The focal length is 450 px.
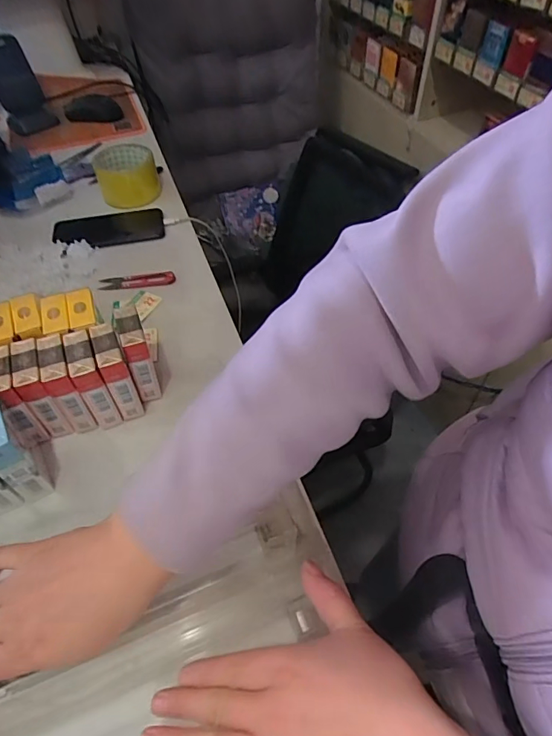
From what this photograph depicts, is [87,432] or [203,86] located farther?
[203,86]

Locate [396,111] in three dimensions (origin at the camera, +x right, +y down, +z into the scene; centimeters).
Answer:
(29.0, -61.8, 109.6)

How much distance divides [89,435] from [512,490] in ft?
1.203

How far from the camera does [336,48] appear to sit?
1.200 m

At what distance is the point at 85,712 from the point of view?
0.309 m

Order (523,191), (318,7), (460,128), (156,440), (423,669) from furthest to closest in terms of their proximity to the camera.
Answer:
1. (318,7)
2. (460,128)
3. (156,440)
4. (423,669)
5. (523,191)

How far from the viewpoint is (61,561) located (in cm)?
28.3

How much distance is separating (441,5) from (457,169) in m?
0.871

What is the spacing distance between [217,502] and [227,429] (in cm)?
4.4

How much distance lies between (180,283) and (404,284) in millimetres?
405

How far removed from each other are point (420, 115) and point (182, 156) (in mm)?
605

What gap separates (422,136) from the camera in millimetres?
1069

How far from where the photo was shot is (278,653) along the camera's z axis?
266 millimetres

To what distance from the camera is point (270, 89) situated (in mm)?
1194

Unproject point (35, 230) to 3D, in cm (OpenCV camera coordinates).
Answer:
(-33.9, -19.4, 64.1)

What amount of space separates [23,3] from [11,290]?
79.7 cm

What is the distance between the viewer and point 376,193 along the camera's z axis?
3.632ft

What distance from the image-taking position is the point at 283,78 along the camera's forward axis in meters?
1.180

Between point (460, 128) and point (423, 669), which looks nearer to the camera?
point (423, 669)

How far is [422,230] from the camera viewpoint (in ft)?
0.756

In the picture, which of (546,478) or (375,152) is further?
(375,152)

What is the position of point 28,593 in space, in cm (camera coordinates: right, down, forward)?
(-15.2, 13.9, 28.0)

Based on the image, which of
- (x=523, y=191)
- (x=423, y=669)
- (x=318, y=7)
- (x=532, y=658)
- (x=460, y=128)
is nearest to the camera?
(x=523, y=191)
